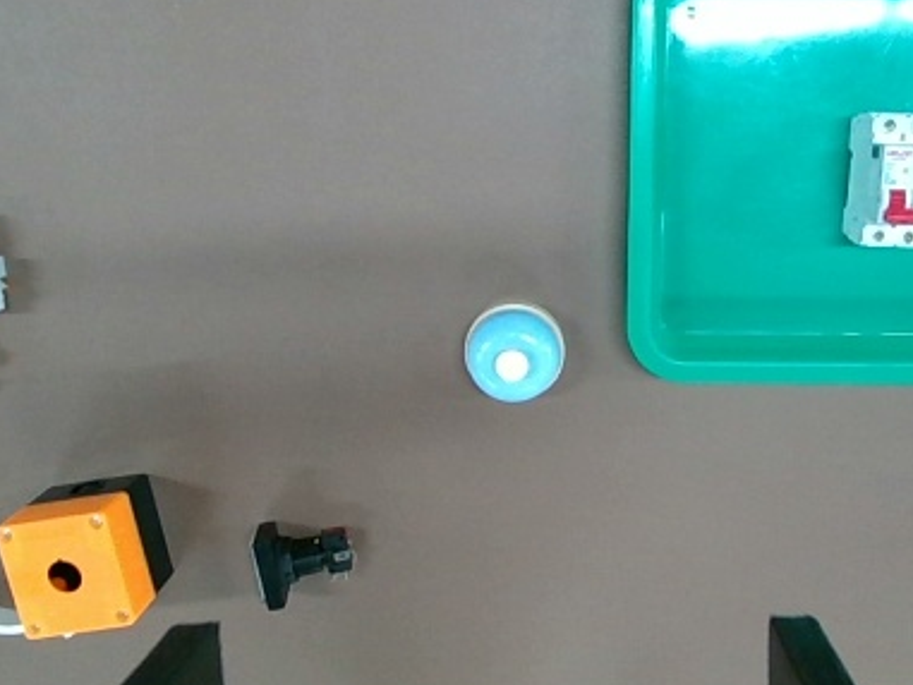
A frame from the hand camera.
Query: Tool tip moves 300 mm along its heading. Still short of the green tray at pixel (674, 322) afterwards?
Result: yes
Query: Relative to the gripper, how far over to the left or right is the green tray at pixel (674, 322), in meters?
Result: 0.090 m right
